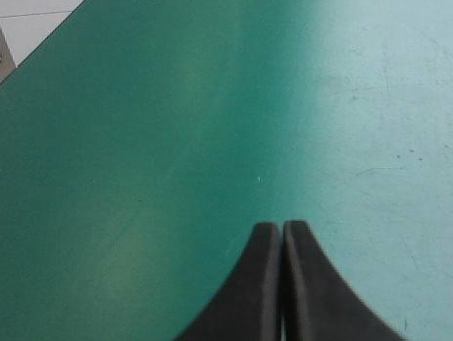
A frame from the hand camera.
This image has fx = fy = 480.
So if I just push forward from here, do I pass within 43 millimetres of the teal-green cover seen at 212,96? Answer yes or no.
=> No.
How far ahead of your fingertips is the teal-green cover seen at 212,96, counting only the way the gripper faces? Use mm.
=> 300
